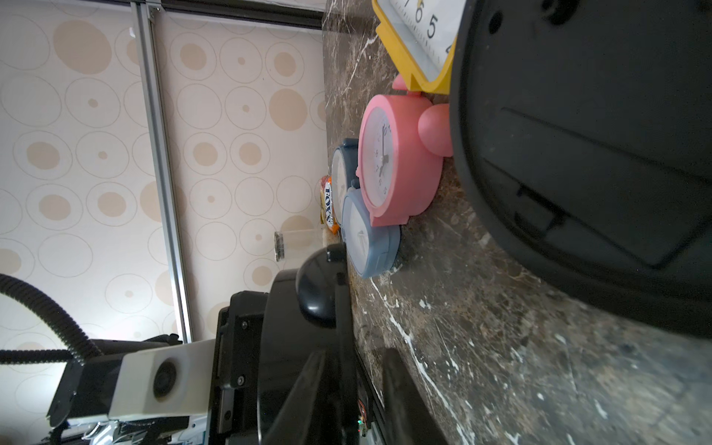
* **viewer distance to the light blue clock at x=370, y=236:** 11 inches
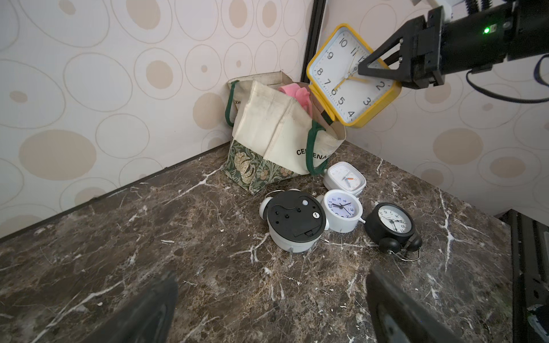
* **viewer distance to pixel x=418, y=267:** 15 inches
